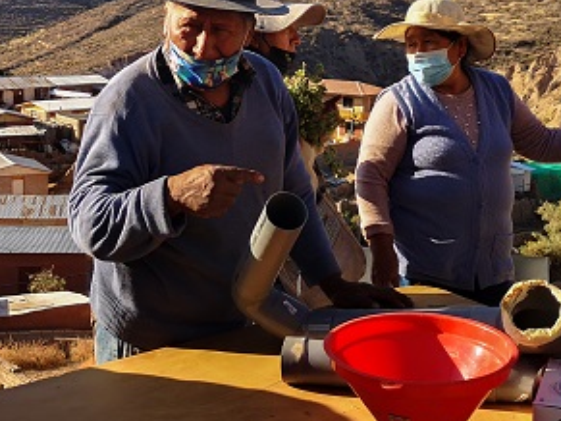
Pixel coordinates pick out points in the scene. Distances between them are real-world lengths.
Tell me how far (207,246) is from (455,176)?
4.31ft

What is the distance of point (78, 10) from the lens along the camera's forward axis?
58.1 metres

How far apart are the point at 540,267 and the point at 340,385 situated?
3648mm

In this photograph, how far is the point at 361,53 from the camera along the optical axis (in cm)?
3736

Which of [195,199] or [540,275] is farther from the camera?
[540,275]

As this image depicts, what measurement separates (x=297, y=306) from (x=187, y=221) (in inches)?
15.1

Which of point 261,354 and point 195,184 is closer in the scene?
point 195,184

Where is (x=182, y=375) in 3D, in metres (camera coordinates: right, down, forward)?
(-0.26, 0.43, 2.33)

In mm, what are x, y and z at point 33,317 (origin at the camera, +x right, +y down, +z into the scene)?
(-3700, 1605, 13172)

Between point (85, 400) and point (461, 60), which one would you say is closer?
point (85, 400)

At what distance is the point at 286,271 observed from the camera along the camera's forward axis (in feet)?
10.6

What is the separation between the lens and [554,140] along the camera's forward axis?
381cm

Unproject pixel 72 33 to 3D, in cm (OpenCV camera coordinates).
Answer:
(-1174, -995, 4953)

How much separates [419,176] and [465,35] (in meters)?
0.61

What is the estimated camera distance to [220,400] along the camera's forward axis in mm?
2188

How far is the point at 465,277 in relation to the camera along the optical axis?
3562 mm

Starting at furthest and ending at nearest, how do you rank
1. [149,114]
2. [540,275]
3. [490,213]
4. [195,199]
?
[540,275] → [490,213] → [149,114] → [195,199]

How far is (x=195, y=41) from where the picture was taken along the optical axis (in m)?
2.52

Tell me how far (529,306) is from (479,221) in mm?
1289

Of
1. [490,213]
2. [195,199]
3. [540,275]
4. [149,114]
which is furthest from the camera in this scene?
[540,275]

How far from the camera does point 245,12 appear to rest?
2501 millimetres

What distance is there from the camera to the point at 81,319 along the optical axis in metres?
13.4

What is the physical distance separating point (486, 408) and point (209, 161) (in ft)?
3.29
